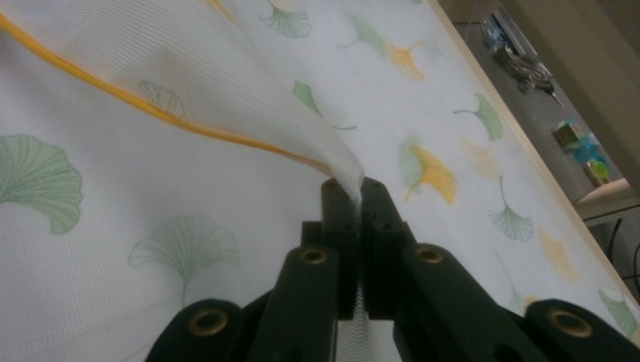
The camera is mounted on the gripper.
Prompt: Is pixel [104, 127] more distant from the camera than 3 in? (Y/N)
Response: Y

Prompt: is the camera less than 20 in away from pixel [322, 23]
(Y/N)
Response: Y

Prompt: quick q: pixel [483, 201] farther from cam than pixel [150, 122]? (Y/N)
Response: Y

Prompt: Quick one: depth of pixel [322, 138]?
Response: Pixel [322, 138] sits about 4 in away.

